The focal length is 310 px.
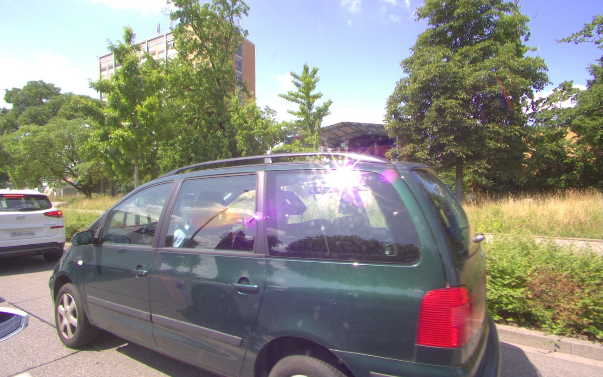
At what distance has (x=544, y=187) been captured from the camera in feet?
61.9

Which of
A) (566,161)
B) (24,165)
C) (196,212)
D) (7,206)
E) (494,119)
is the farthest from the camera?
(24,165)

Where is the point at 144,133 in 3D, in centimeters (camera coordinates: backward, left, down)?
(-828, 421, -156)

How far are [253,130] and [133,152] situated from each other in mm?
11195

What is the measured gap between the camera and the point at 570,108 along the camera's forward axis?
17870 millimetres

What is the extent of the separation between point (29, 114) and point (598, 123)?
224 ft

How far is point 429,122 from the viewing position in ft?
44.1

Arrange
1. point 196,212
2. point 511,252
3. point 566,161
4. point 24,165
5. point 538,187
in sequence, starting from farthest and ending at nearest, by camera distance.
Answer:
1. point 24,165
2. point 538,187
3. point 566,161
4. point 511,252
5. point 196,212

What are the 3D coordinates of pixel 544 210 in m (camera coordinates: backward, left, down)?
(-11.20, -8.81, 0.55)

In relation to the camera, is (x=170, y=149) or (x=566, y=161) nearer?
(x=566, y=161)

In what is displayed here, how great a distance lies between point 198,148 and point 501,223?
1702 cm

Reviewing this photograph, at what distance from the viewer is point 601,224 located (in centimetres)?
908

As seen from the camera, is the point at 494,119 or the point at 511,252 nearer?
the point at 511,252

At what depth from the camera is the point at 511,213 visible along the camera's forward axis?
11.0 m

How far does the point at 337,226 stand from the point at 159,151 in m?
20.9

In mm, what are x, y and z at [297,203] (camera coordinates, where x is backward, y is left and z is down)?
(-2169, 32, 64)

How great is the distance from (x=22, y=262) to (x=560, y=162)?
23860 millimetres

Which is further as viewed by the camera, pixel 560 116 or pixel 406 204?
pixel 560 116

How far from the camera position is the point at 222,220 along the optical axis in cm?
264

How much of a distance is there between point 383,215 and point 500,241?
319 cm

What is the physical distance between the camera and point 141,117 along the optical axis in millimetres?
7843

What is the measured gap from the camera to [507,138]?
13135mm

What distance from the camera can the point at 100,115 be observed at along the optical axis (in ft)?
26.6
